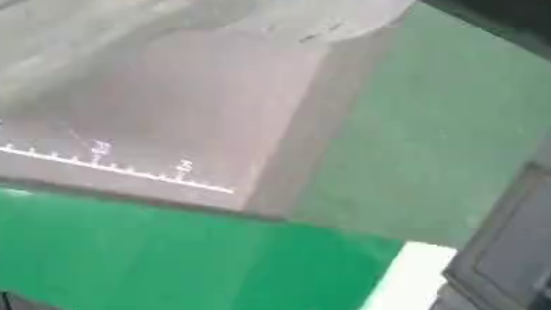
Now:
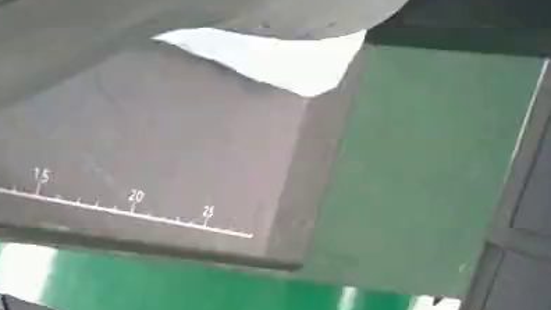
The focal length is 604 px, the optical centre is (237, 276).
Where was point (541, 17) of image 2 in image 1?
out of view
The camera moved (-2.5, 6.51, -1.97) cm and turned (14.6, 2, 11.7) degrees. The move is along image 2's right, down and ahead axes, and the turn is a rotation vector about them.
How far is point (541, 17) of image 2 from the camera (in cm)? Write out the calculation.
Match in image 1: out of view, so can't triangulate
Depth ≈ 27.7 cm
